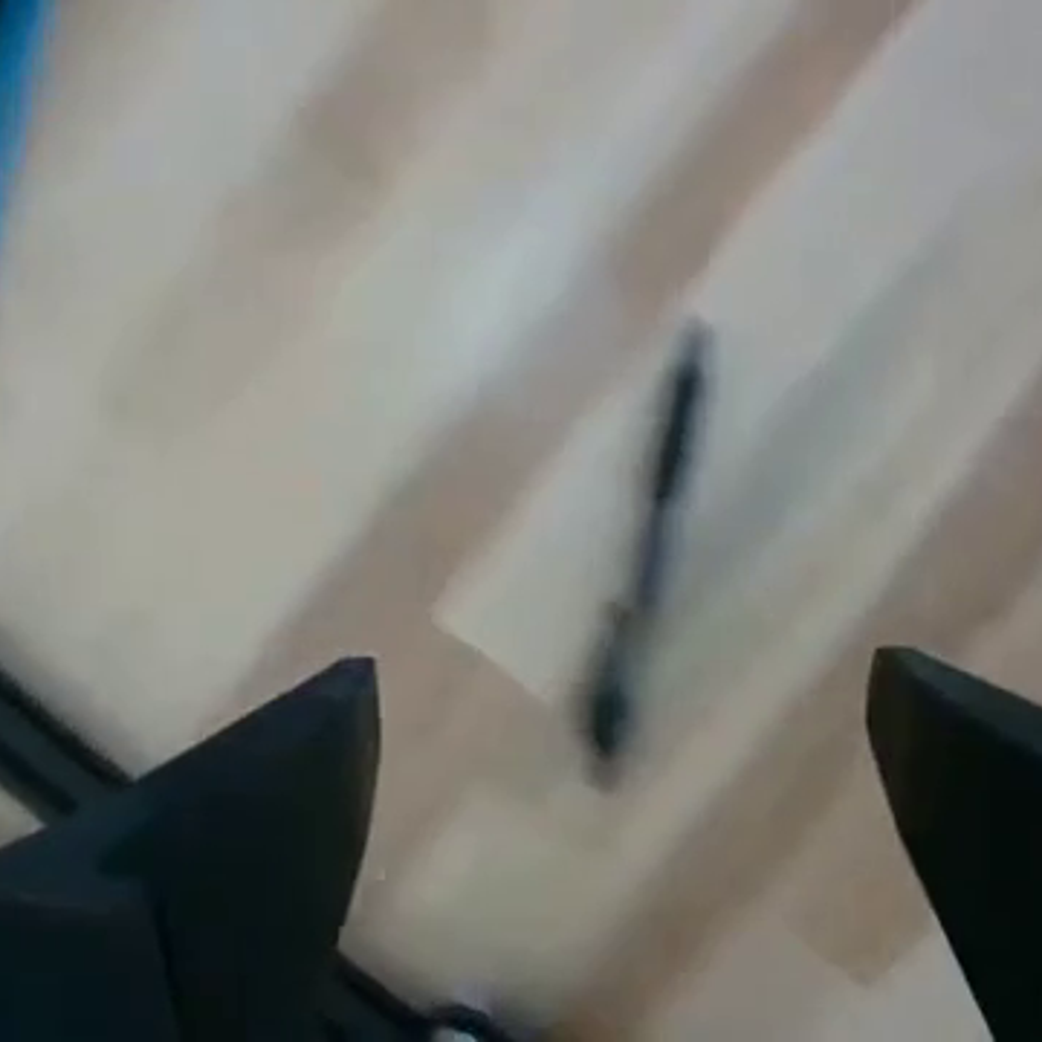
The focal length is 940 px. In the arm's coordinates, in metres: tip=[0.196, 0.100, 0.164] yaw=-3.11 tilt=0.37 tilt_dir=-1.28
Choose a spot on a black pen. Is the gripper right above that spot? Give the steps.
Black pen: pixel (644, 551)
Where the gripper would land: (626, 597)
Gap right in the image ≈ 0.005 m
Gap up in the image ≈ 0.015 m
Image right, in the arm's axes = (cos(yaw), sin(yaw)) = (cos(-3.11), sin(-3.11)) = (-1.000, -0.032)
Image up, in the arm's axes = (-sin(yaw), cos(yaw)) = (0.032, -1.000)
Move = gap right × image right + gap up × image up = 0.005 × (-1.000, -0.032) + 0.015 × (0.032, -1.000) = (-0.005, -0.015) m
Target = tip + move = (0.196, 0.100) + (-0.005, -0.015) = (0.191, 0.085) m
Distance to move = √((-0.005)² + (-0.015)²) = 0.016 m
Lined up (within 0.02 m)? 0.016 < 0.02, so yes
